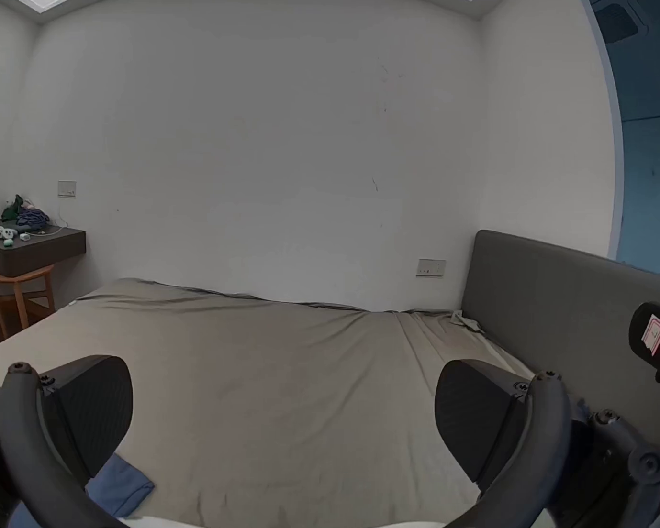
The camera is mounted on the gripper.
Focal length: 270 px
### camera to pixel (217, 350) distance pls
~87.6 cm

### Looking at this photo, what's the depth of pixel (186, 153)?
~115.1 cm

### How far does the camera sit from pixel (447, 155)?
~133.3 cm

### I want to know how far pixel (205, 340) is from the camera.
~91.2 cm

